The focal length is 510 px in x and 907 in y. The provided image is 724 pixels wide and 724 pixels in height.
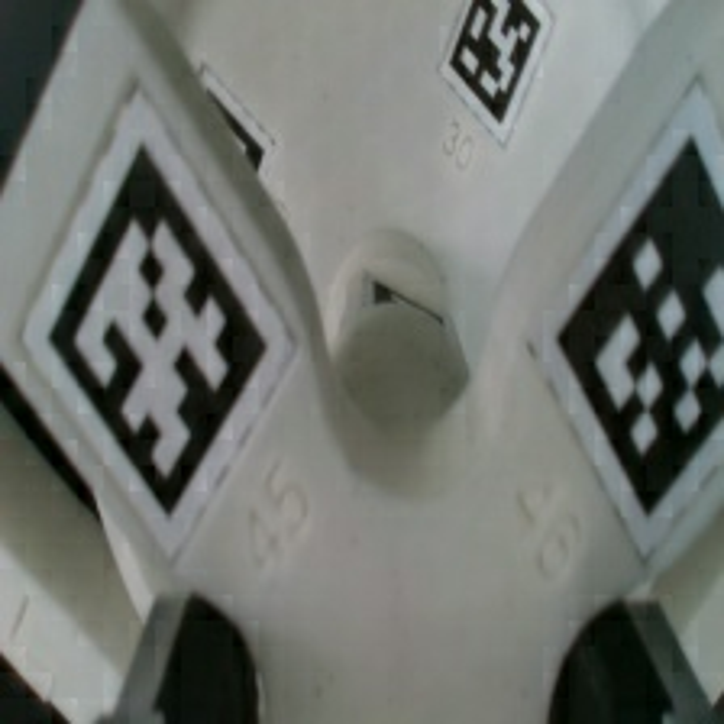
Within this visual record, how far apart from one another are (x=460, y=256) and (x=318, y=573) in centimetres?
11.8

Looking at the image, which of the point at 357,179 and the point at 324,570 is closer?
the point at 324,570

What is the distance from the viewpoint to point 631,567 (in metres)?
0.062

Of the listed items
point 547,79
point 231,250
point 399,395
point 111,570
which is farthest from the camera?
point 111,570

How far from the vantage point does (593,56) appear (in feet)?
0.499

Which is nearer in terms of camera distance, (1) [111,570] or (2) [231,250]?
(2) [231,250]

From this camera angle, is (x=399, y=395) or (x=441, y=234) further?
(x=441, y=234)

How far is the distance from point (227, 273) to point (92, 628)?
15.2 cm

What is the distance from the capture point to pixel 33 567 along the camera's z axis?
16.7 centimetres

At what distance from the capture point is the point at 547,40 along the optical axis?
0.514 ft

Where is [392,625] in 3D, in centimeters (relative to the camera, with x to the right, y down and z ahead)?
(0.3, 1.9, 6.3)

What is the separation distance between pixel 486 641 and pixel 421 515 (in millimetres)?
13

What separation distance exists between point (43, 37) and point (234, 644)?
0.495ft

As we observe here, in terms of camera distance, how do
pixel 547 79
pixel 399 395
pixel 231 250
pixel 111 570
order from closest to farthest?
1. pixel 231 250
2. pixel 399 395
3. pixel 547 79
4. pixel 111 570

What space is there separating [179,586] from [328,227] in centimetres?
11.1

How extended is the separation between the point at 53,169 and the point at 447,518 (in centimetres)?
4.7

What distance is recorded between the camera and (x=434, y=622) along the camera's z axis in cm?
6.3

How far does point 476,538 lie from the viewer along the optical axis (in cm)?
6.1

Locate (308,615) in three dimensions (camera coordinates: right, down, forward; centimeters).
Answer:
(-0.7, 1.8, 6.3)

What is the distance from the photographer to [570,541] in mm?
61

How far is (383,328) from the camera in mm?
106

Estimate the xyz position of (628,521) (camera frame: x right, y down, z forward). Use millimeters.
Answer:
(31, 11, 61)

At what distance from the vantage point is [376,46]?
6.19 inches
